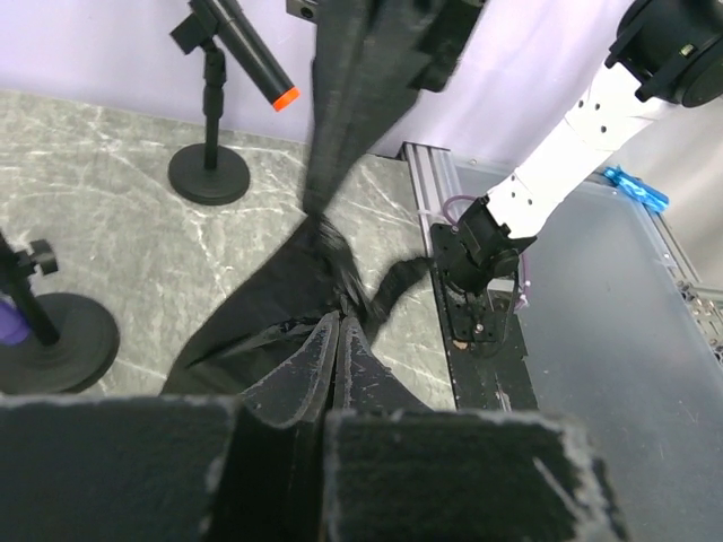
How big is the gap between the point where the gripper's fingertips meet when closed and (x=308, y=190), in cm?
5.3

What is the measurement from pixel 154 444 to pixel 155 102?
0.77m

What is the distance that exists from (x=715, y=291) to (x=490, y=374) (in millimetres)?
533

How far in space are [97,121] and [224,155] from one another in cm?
18.3

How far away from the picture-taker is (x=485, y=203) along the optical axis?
21.24 inches

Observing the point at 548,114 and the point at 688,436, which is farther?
the point at 548,114

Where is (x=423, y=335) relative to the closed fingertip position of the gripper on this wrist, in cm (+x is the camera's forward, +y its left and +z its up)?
(43.3, -8.9, -6.4)

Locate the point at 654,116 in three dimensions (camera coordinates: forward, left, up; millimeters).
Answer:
(387, -261, 139)

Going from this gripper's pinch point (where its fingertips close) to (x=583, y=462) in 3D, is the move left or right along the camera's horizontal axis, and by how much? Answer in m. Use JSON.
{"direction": "right", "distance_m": 0.022}

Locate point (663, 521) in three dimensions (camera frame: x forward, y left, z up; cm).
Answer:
(53.3, -36.9, -30.1)

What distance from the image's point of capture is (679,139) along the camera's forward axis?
0.92 metres

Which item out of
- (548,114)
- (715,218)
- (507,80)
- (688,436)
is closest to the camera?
(688,436)

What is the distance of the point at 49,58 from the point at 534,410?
2.682 feet

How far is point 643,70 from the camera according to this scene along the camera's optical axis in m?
0.38

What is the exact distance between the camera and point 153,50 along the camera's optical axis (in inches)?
24.36

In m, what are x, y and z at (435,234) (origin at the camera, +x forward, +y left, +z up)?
(0.676, -0.115, 0.060)

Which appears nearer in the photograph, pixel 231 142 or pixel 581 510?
pixel 581 510

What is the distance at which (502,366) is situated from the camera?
0.59 m

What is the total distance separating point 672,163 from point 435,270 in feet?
2.33

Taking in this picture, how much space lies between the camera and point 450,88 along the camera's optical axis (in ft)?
2.37

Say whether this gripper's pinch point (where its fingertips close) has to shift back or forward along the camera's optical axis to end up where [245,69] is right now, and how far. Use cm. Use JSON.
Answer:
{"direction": "forward", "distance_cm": 30.5}

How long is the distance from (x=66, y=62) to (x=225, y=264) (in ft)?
1.27

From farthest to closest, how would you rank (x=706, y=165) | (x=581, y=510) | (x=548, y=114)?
(x=706, y=165), (x=548, y=114), (x=581, y=510)

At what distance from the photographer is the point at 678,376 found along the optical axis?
0.68m

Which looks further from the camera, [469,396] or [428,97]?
[428,97]

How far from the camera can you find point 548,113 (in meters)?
0.78

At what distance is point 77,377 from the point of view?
0.42 meters
